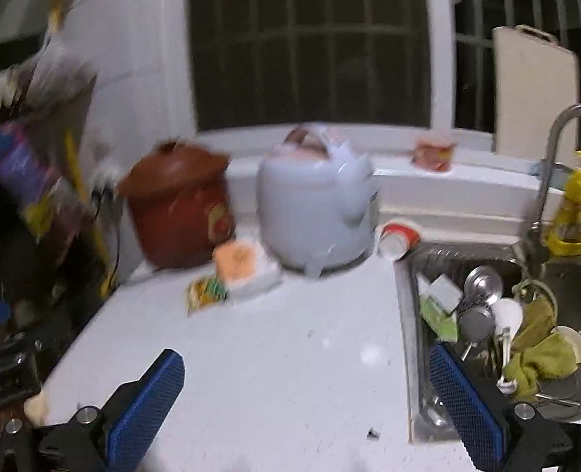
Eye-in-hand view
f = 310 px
How distant is the surface at (196, 153) from the surface at (402, 160)? Reply in plain English.

Straight line: 45 centimeters.

At which pixel can you see a wrapper, and how far away, in centimeters? Write 'missing' for anything that's not in the picture.

(204, 293), 47 centimeters

